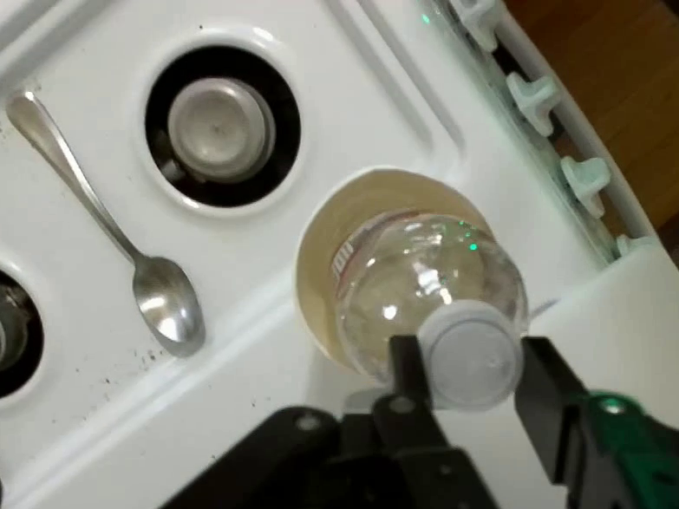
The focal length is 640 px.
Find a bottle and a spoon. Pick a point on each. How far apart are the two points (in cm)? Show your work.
Bottle: at (426, 276), depth ≈ 18.2 cm
Spoon: at (163, 291), depth ≈ 41.9 cm
Difference in the image plane ≈ 14.5 cm
Depth difference = 41.9 - 18.2 = 23.7 cm
Straight-line distance = sqrt(difference in the image plane^2 + depth difference^2) = sqrt(14.5^2 + 23.7^2) = 27.8 cm
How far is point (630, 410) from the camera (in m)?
0.13
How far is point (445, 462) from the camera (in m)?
0.10
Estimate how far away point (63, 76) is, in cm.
41.0
